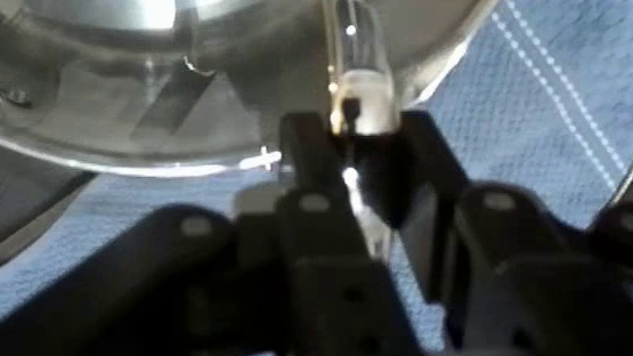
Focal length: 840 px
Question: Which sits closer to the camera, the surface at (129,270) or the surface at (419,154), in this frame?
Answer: It looks like the surface at (129,270) is nearer.

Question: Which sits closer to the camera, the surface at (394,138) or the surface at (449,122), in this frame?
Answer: It looks like the surface at (394,138) is nearer.

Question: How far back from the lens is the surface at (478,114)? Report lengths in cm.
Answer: Maybe 40.9 centimetres.

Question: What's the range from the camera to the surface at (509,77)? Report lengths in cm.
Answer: It's roughly 40.7 centimetres from the lens.

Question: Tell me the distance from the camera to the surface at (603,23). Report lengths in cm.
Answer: That's 41.1 centimetres.

